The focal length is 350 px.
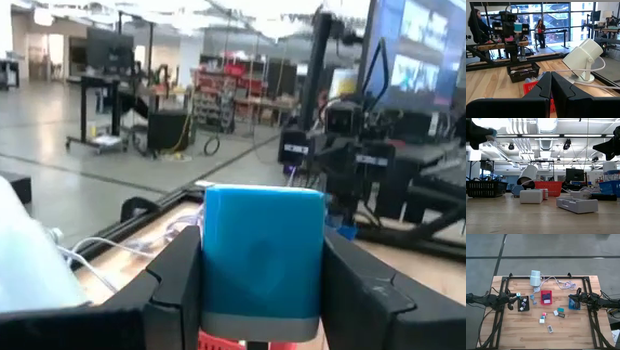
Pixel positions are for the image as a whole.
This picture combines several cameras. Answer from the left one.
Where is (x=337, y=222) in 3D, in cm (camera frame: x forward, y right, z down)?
(69.3, 20.8, 9.5)

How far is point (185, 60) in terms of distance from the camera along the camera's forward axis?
210.23 inches

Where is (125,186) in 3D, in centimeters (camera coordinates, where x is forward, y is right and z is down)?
(338.0, -103.1, 10.5)

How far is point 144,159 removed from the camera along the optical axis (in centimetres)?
429.7

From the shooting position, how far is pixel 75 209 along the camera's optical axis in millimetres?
2744

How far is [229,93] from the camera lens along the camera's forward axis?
5340 millimetres

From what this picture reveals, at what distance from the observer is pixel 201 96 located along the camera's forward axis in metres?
5.406

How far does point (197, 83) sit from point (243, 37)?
0.960 meters

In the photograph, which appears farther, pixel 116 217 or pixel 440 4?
pixel 116 217

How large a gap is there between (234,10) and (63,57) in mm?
2762

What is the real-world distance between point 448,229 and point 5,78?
20.557 ft

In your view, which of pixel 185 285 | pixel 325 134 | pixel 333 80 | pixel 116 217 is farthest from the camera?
pixel 116 217

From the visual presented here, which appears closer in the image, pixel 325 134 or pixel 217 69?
pixel 325 134

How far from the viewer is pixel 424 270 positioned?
632 mm

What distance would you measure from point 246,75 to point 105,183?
2854mm

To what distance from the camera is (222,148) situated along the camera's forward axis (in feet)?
16.952

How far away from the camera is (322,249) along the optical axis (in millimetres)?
91
